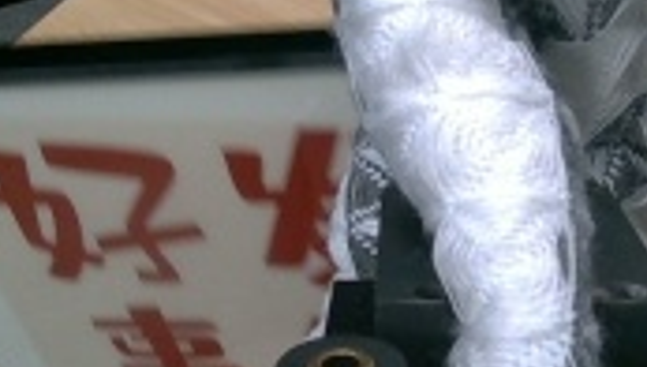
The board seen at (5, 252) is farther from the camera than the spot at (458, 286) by 0.134m.
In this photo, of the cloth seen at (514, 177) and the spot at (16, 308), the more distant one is the spot at (16, 308).
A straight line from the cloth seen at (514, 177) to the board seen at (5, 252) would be 0.164m long.
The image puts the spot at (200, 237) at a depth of 0.189m.
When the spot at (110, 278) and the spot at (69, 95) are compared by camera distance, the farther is the spot at (110, 278).
